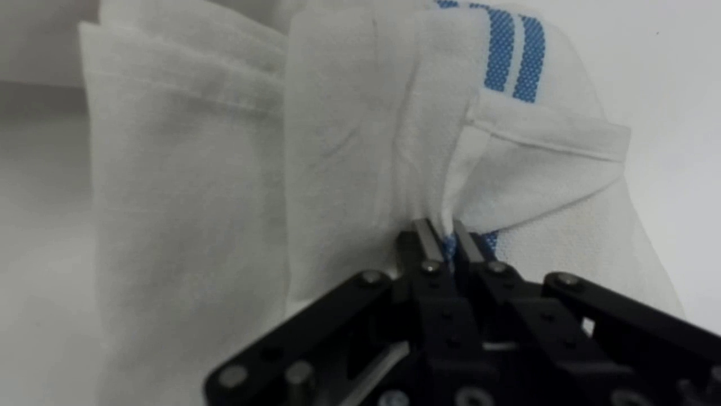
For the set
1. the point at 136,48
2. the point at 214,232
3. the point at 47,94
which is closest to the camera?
the point at 136,48

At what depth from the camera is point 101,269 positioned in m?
0.142

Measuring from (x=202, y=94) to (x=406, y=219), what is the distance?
0.088 meters

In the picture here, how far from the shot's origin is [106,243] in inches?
5.52

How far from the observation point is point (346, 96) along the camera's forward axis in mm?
152

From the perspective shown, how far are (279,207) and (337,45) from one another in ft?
0.216

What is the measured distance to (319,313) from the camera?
0.344 ft

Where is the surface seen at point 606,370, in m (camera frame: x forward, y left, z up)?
(0.080, -0.047, -0.032)

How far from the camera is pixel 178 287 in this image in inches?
5.98

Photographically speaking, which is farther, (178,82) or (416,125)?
(416,125)

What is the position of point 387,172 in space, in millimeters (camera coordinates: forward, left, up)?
(163, -10, 12)

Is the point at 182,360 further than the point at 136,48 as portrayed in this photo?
Yes

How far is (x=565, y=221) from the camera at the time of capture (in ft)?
0.580

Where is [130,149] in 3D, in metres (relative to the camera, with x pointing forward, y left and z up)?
(0.137, 0.076, 0.018)

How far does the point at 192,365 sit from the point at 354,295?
89mm

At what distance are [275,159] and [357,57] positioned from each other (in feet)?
0.165

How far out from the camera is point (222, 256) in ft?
0.518

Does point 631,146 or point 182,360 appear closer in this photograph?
point 182,360

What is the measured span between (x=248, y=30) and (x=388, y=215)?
0.086 m

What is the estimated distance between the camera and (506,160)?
166mm

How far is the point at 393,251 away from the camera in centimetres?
16.9

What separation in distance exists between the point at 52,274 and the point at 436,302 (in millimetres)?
175

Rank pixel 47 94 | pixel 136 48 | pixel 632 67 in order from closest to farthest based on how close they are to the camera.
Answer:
pixel 136 48, pixel 47 94, pixel 632 67
